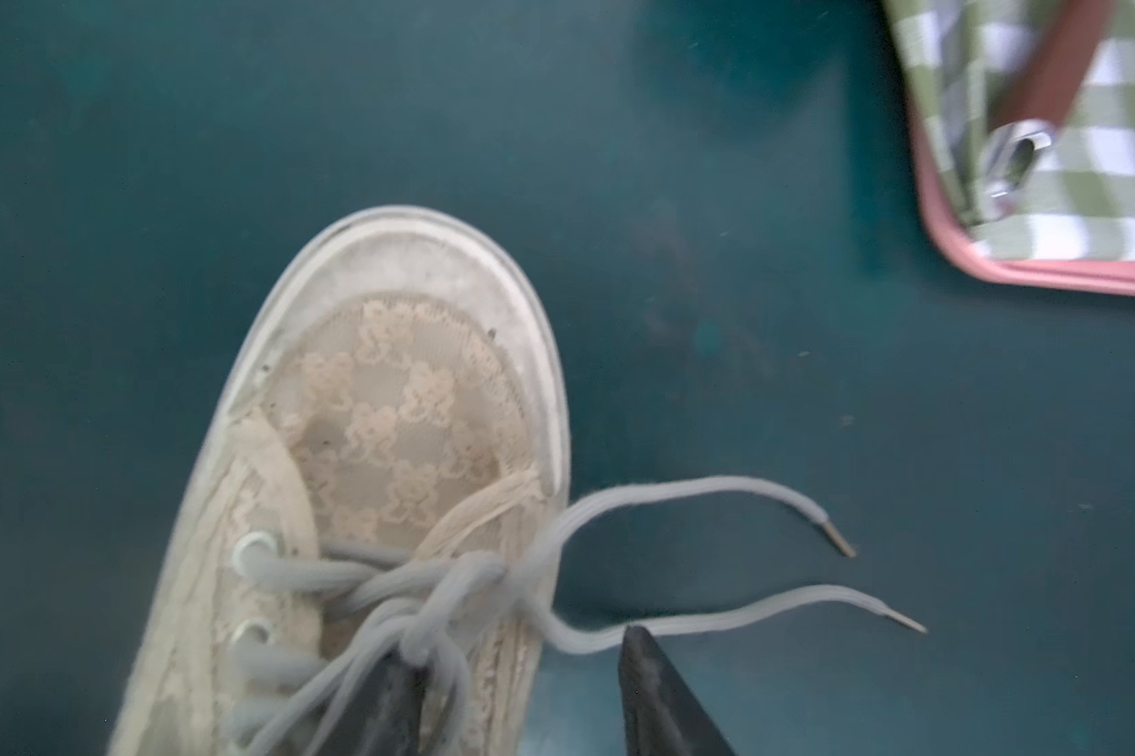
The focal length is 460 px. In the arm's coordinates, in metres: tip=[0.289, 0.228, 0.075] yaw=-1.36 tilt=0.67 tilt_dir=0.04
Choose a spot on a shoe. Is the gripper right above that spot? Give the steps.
Shoe: at (401, 410)
Where the gripper would land: (515, 635)
Error right in the image ~ -0.034 m
Error up in the image ~ 0.056 m
Image right, in the arm's axes = (cos(yaw), sin(yaw)) = (cos(-1.36), sin(-1.36)) = (0.209, -0.978)
Image up, in the arm's axes = (-sin(yaw), cos(yaw)) = (0.978, 0.209)
Move = error right * image right + error up * image up = -0.034 * (0.209, -0.978) + 0.056 * (0.978, 0.209) = (0.048, 0.045) m
Goal = tip + move = (0.289, 0.228) + (0.048, 0.045) = (0.337, 0.273) m
Length of the move = sqrt(0.048**2 + 0.045**2) = 0.066 m
Lined up (within 0.02 m)? 0.066 >= 0.02, so no
